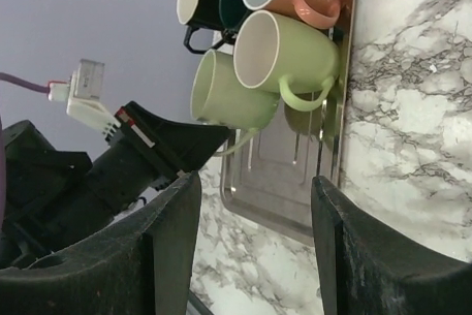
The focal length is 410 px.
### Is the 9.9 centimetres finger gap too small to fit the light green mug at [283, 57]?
nope

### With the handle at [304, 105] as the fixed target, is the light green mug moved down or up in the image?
down

